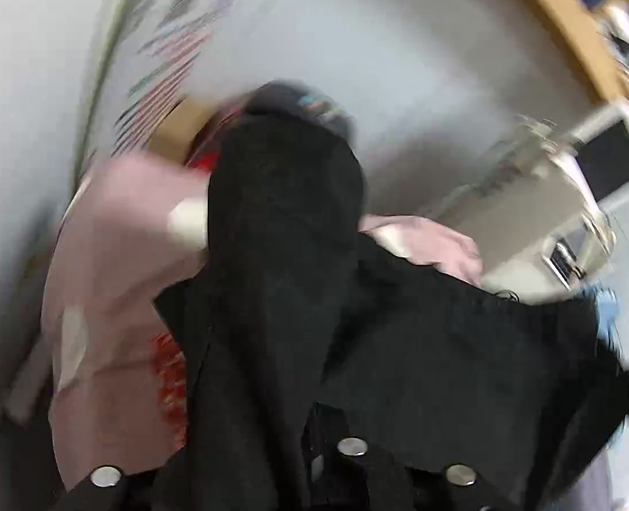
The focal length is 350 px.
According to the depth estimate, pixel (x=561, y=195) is 819 millimeters from the camera.
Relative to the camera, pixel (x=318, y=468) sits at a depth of 76 millimeters.
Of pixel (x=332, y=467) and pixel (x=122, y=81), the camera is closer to pixel (x=332, y=467).
